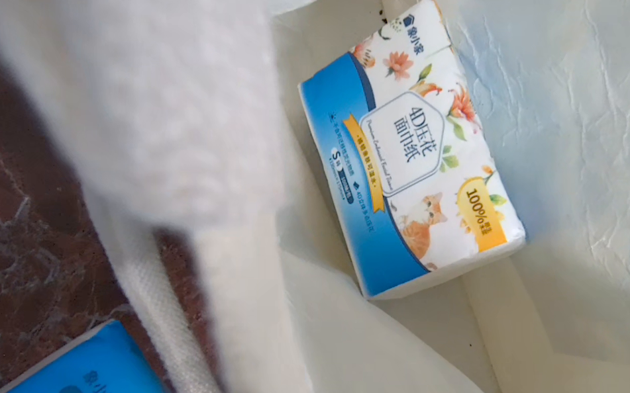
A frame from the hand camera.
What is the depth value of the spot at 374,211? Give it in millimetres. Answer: Somewhere near 249 mm.
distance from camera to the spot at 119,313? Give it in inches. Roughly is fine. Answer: It's roughly 9 in from the lens.
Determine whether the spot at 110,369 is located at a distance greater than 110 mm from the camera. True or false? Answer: True
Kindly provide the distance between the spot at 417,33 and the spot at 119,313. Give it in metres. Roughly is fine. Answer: They're about 0.20 m apart.
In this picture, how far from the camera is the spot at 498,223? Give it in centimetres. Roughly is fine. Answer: Depth: 22 cm.
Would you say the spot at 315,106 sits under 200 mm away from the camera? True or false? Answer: False
